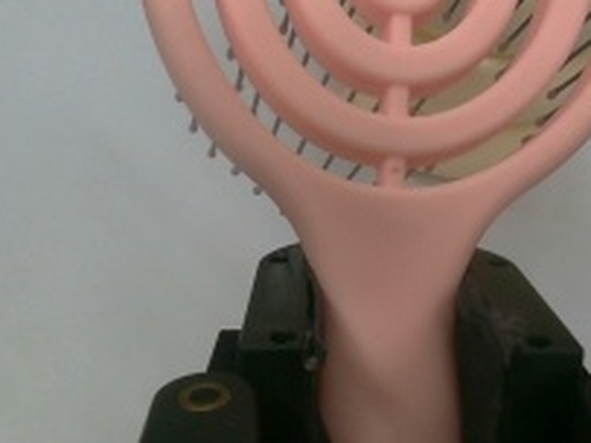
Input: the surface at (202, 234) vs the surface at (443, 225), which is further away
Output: The surface at (202, 234)
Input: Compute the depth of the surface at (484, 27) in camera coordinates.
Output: 73 millimetres
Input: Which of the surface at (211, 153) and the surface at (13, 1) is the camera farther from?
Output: The surface at (13, 1)
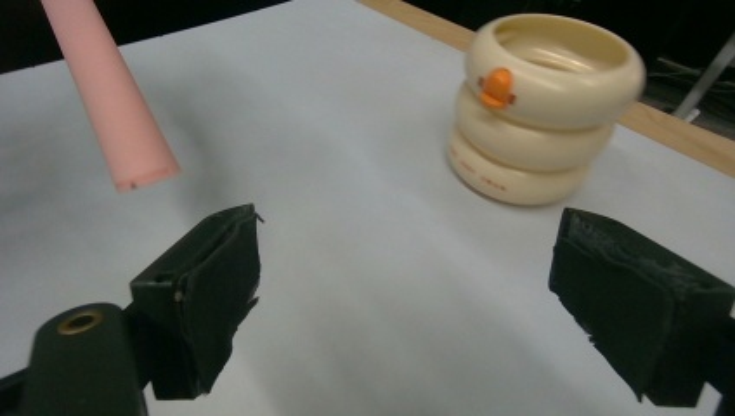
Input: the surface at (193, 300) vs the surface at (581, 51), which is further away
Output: The surface at (581, 51)
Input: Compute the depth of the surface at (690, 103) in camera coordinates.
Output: 1320 millimetres
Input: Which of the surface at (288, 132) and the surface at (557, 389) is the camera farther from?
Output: The surface at (288, 132)
